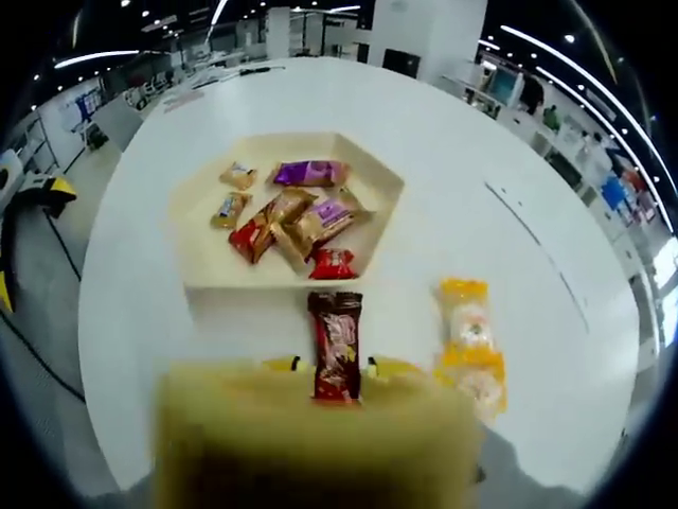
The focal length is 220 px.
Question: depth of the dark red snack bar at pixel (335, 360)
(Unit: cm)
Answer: Its depth is about 11.8 cm.

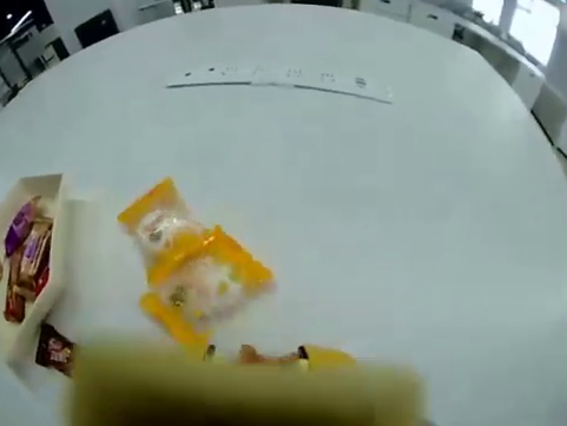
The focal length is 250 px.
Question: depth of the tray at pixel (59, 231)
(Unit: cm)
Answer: Its depth is about 14.0 cm.

